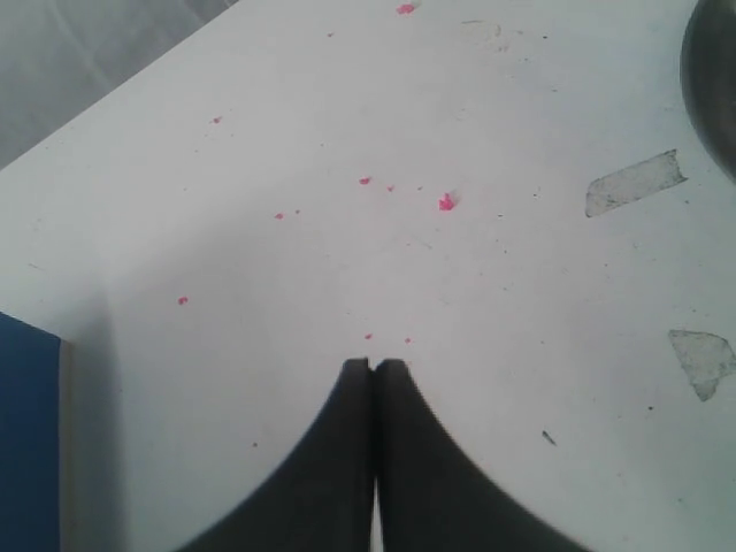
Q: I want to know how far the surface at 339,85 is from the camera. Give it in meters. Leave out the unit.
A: 0.42
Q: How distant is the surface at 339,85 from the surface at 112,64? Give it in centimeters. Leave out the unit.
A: 32
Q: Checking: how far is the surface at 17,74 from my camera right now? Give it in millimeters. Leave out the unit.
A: 574
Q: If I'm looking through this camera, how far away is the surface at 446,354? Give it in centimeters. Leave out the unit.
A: 29
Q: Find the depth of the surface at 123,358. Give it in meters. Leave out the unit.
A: 0.36
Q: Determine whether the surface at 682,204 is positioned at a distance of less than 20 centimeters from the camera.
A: No
